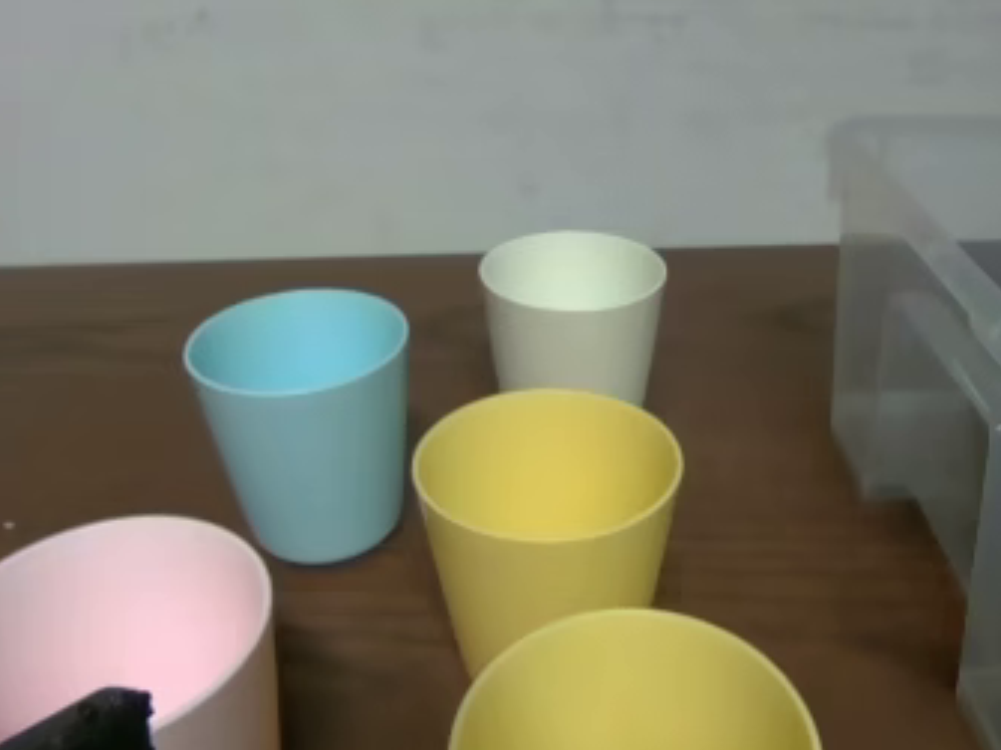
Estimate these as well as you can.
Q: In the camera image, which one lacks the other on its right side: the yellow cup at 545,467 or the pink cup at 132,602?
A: the yellow cup
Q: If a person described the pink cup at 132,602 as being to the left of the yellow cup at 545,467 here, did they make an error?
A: no
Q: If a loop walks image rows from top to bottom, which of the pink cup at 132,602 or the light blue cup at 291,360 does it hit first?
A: the light blue cup
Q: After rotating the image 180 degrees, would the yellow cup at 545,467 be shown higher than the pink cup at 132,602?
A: no
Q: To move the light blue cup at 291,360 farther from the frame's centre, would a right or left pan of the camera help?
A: right
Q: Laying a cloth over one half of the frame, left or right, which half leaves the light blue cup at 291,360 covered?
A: left
